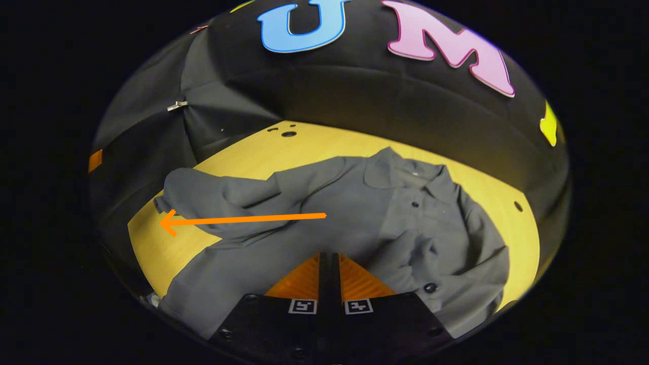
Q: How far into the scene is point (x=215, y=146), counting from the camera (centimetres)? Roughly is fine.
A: 69 centimeters.
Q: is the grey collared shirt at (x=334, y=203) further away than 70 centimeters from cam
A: No.
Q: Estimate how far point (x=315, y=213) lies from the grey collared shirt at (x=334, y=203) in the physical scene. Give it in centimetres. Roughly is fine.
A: 4 centimeters.
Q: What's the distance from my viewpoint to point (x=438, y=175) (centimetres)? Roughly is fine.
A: 34 centimeters.
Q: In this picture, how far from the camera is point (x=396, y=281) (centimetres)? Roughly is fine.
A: 11 centimeters.
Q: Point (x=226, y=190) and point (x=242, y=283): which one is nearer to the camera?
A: Point (x=242, y=283).
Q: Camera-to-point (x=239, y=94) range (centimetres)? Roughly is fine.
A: 56 centimeters.
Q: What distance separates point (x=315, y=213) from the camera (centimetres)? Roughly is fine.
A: 28 centimeters.
